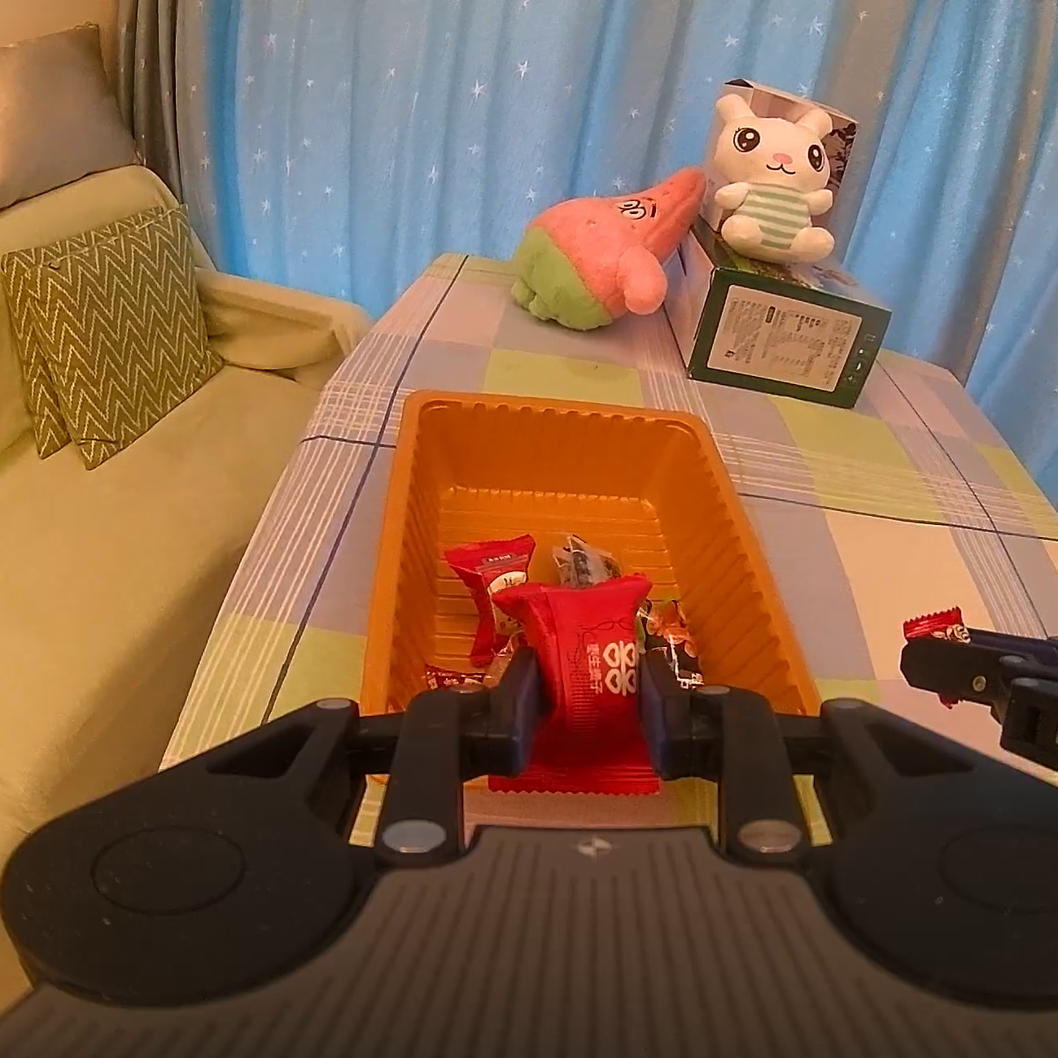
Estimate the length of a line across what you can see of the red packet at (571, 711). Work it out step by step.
True span ≈ 5.4 cm
Opposite edges: (567, 587), (574, 792)
Apparent span = sqrt((574 - 567)^2 + (792 - 587)^2) = 205 px
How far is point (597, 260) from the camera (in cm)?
58.3
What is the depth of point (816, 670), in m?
0.370
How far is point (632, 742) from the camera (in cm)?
14.1
